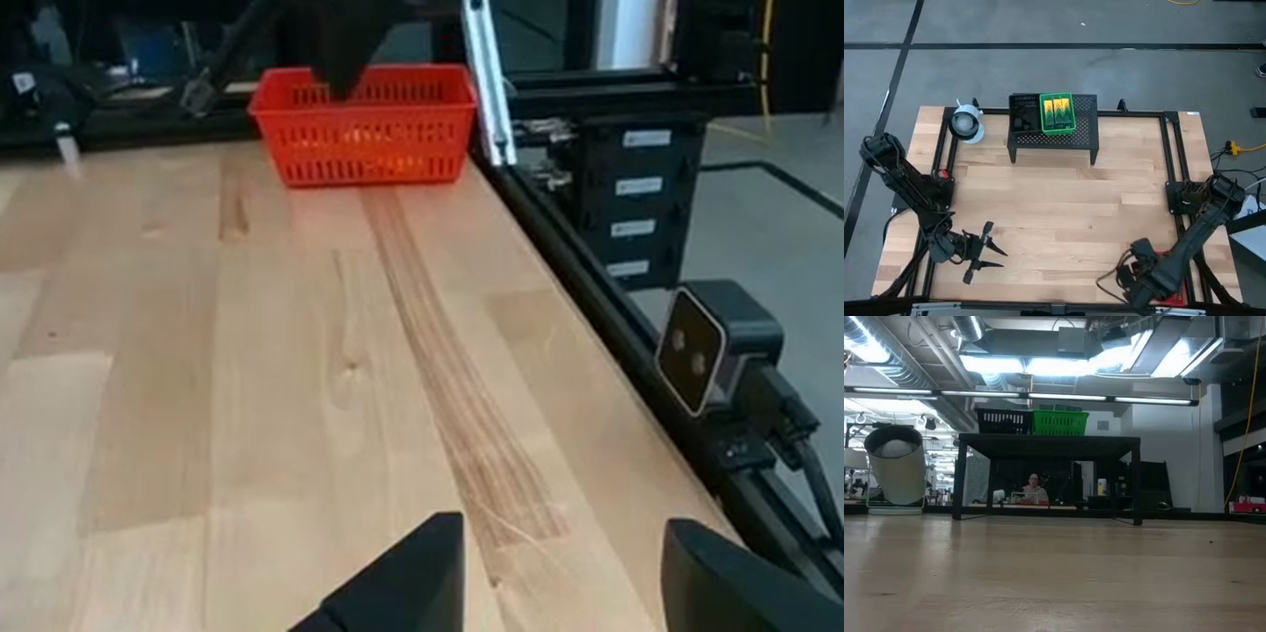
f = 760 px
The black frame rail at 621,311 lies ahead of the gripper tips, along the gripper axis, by 11.8 inches.
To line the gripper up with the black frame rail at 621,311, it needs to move 2.4 inches to the right.
